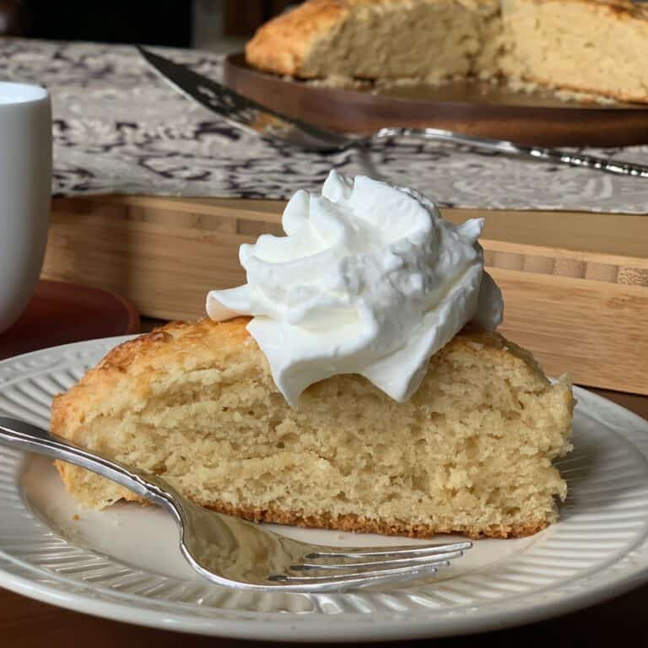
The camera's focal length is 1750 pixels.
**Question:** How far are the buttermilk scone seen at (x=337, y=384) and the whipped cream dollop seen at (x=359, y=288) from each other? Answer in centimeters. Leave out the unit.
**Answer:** 3.1

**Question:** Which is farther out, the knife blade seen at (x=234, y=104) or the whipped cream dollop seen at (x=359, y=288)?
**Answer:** knife blade

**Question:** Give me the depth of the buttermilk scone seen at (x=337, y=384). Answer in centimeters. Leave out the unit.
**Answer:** 43.2

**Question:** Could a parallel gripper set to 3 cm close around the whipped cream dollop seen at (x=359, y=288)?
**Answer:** No

